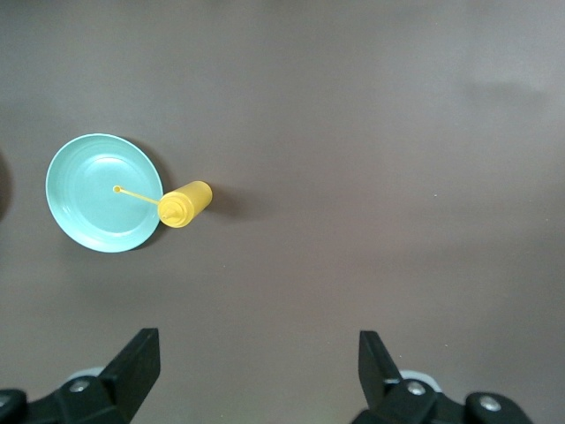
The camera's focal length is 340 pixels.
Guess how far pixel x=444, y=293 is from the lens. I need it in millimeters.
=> 602 millimeters
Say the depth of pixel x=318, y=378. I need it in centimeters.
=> 64.5 centimeters
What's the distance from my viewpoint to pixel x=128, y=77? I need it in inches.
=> 21.5 inches
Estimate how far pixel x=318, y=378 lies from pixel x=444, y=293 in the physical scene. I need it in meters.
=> 0.281 meters
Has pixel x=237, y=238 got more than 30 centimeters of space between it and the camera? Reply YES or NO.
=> YES
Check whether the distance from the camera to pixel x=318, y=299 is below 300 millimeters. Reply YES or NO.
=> NO
